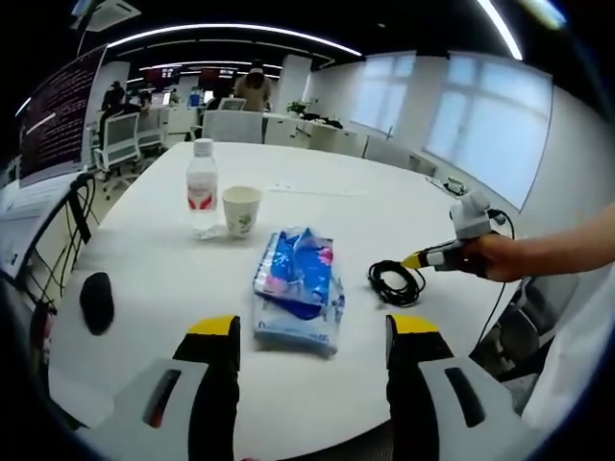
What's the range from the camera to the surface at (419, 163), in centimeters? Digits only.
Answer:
215.0
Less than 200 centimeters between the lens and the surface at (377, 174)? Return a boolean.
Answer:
true
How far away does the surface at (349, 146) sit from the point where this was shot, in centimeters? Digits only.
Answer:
329.4
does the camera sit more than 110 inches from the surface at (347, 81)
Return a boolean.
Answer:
true
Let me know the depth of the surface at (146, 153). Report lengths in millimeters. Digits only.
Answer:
1820
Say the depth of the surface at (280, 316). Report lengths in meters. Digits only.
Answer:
0.240
